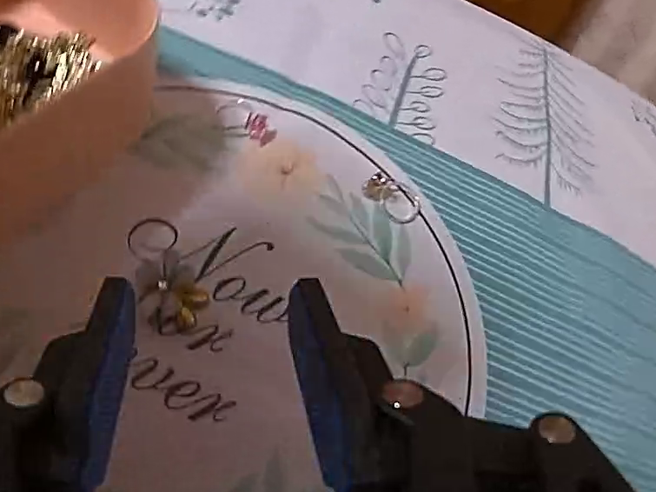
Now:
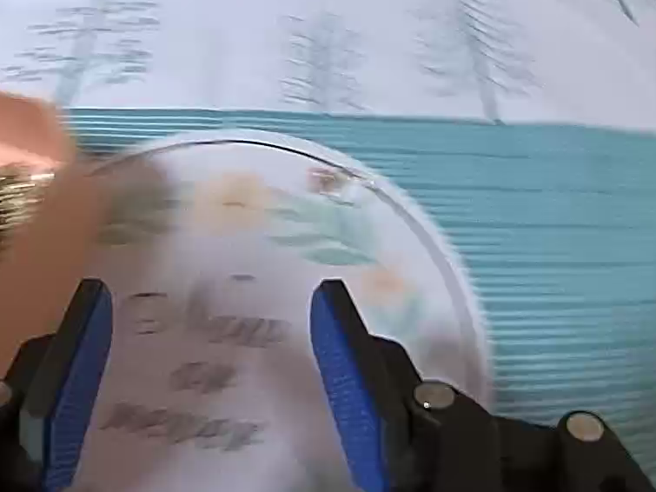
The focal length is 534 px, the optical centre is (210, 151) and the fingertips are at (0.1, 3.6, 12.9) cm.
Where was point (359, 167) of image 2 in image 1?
[414, 190]
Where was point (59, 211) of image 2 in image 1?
[104, 102]
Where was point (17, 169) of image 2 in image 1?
[83, 43]
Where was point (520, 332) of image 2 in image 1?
[513, 407]
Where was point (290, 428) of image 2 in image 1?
[273, 417]
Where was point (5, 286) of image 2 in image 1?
[8, 153]
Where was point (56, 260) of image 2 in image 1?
[80, 153]
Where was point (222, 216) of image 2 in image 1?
[268, 180]
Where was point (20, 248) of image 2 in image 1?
[43, 122]
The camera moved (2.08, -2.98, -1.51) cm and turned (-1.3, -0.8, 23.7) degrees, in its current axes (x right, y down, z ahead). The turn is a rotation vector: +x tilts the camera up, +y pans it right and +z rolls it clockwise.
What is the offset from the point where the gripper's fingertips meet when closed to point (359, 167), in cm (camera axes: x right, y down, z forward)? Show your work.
Same point in image 1: (414, 190)
Lens distortion: small
Without the rotation = (414, 190) rotated by (1.3, 0.8, -23.7) degrees = (418, 91)
Parallax in y = 91 - 167 = -76 px
Pixels from centre = 91 - 151 = -60 px
Depth = (focal length · move down - pixels from centre · move ahead) / parallax = (534 · (-2.98) - (-60) · (-1.51)) / (-76) = (-1591.32 - 90.6) / (-76) = -1681.92 / (-76) = 22.1 cm
Right of the camera ≈ 6.4 cm
Down from the camera ≈ 0.7 cm
From the fingertips = (right, down, depth) - fingertips = (6.4, 0.7, 22.1) - (0.1, 3.6, 12.9) = (6.3, -2.9, 9.2) cm
If I closed now, would that point be between the fingertips? no
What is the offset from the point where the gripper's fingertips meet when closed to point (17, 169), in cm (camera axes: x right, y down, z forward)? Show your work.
Same point in image 1: (83, 43)
Lens distortion: small
Without the rotation = (83, 43) rotated by (1.3, 0.8, -23.7) degrees = (55, 90)
Parallax in y = 90 - 169 = -79 px
Pixels from centre = 90 - 151 = -61 px
Depth = (focal length · move down - pixels from centre · move ahead) / parallax = (534 · (-2.98) - (-61) · (-1.51)) / (-79) = (-1591.32 - 92.11) / (-79) = -1683.43 / (-79) = 21.3 cm
Right of the camera ≈ -8.1 cm
Down from the camera ≈ 0.8 cm
From the fingertips = (right, down, depth) - fingertips = (-8.1, 0.8, 21.3) - (0.1, 3.6, 12.9) = (-8.2, -2.8, 8.4) cm
If I closed now, would that point be between the fingertips? no
